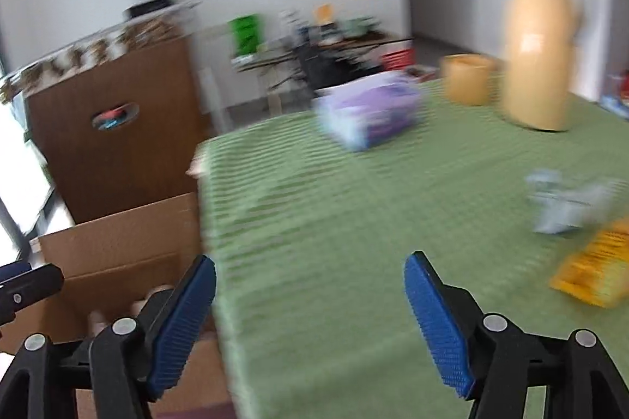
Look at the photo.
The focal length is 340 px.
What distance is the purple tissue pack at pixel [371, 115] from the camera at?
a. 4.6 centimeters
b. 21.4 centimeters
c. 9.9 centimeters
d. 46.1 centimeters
d. 46.1 centimeters
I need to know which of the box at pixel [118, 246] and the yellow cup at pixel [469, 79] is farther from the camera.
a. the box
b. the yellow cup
b. the yellow cup
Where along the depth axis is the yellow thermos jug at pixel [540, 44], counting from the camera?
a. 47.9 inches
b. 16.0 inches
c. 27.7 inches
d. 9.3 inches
b. 16.0 inches
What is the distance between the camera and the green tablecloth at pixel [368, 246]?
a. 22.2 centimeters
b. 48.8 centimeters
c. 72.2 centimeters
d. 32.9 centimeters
d. 32.9 centimeters
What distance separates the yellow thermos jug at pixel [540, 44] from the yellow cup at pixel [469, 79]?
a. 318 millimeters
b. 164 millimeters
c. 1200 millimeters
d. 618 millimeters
b. 164 millimeters
